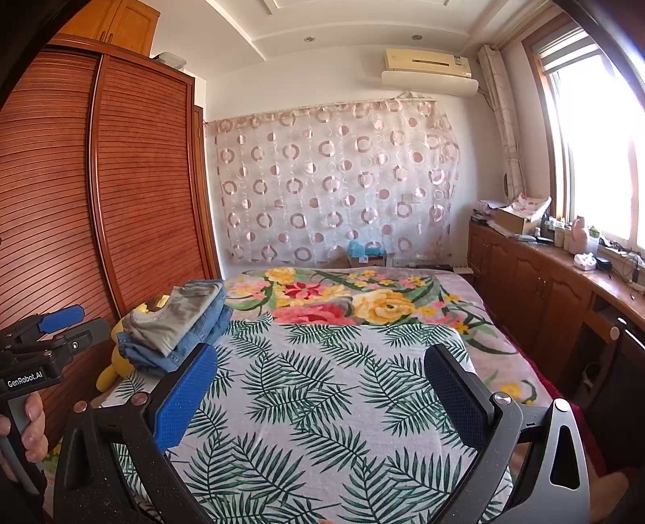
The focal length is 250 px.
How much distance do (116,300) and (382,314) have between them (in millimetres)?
1229

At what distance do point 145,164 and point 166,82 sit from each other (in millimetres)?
568

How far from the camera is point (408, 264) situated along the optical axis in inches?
89.16

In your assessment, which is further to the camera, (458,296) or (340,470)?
(458,296)

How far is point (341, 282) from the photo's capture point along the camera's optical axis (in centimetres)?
163.0

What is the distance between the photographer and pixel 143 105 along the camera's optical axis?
3.087 feet

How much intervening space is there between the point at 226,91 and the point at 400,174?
70.30 inches

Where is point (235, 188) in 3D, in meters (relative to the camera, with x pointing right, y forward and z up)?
(-0.757, 2.348, 0.887)

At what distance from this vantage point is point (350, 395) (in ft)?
1.708

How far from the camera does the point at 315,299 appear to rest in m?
1.441

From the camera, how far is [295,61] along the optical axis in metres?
1.767

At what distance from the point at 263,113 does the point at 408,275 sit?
181.6cm

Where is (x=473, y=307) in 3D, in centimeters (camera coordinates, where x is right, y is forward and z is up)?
(82.9, 124.8, -13.1)

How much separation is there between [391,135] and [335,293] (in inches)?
55.87

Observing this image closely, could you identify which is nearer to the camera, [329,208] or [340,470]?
[340,470]

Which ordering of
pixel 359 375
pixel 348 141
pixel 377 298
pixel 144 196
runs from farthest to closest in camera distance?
pixel 348 141, pixel 377 298, pixel 144 196, pixel 359 375

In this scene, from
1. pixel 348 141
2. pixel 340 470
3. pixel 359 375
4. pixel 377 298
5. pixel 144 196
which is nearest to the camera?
pixel 340 470

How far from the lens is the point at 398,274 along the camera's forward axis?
1.709m

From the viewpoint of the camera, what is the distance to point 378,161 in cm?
201.7

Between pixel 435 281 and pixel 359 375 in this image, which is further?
pixel 435 281

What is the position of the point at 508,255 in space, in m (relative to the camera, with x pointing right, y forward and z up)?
(1.290, 1.473, 0.182)

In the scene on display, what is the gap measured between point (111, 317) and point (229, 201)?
1774mm

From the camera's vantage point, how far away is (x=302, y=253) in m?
2.470
